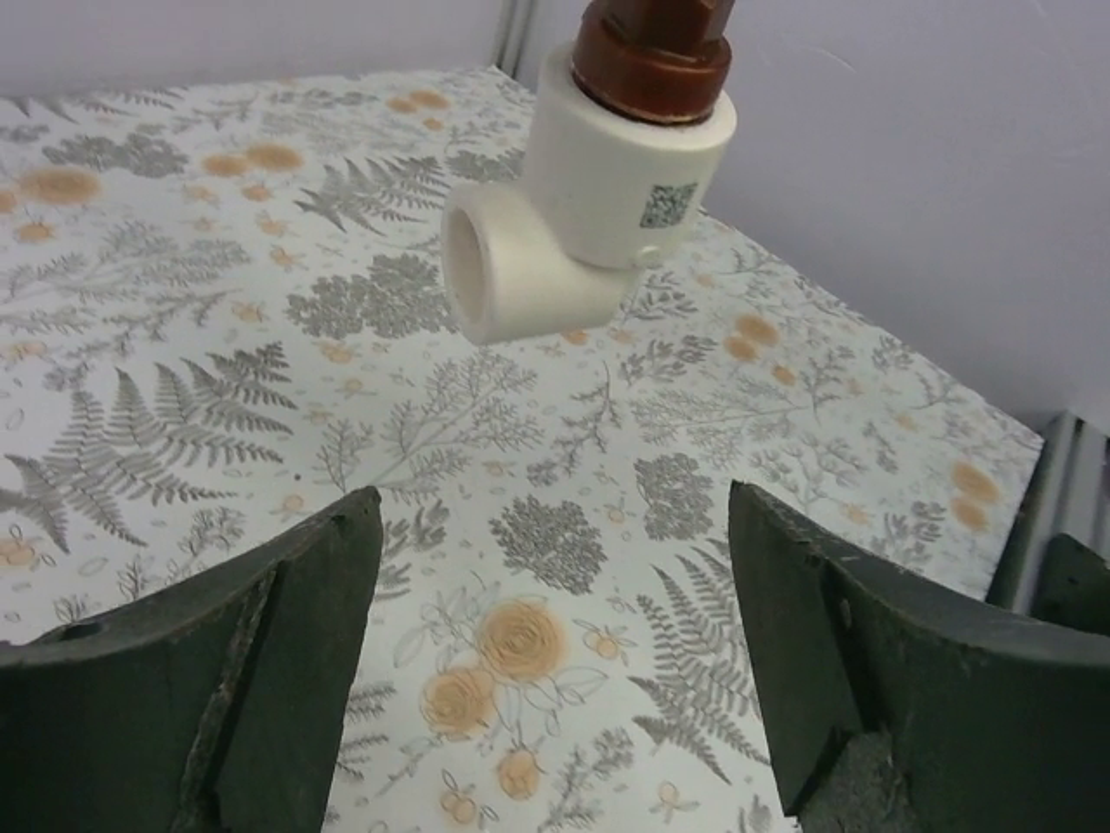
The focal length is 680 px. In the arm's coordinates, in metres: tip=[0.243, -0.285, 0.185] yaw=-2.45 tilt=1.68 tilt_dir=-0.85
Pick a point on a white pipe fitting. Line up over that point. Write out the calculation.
White pipe fitting: pixel (545, 250)
Spot straight below the gripper: (437, 784)
Offset right in the picture ≈ -0.016 m (measured in the arm's xy plane; from this camera angle, the point appears right of the landing spot)
Offset up in the picture ≈ 0.025 m
Picture right, in the arm's axes = (cos(yaw), sin(yaw)) = (cos(-2.45), sin(-2.45)) = (-0.770, -0.638)
Picture up, in the arm's axes = (-sin(yaw), cos(yaw)) = (0.638, -0.770)
Move = offset right * picture right + offset up * picture up = -0.016 * (-0.770, -0.638) + 0.025 * (0.638, -0.770) = (0.028, -0.009) m
Goal = tip + move = (0.243, -0.285) + (0.028, -0.009) = (0.271, -0.294) m
Length of the move = sqrt(0.028^2 + (-0.009)^2) = 0.029 m
Lined up before the move (within 0.02 m)? 0.029 >= 0.02, so no
